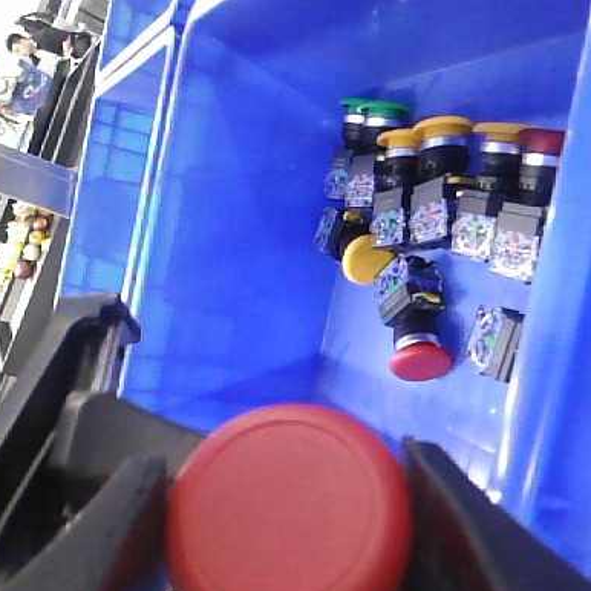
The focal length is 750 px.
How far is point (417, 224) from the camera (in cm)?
46.2
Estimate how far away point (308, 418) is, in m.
0.115
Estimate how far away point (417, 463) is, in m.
0.105
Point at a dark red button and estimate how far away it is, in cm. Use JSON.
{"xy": [290, 524], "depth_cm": 10.3}
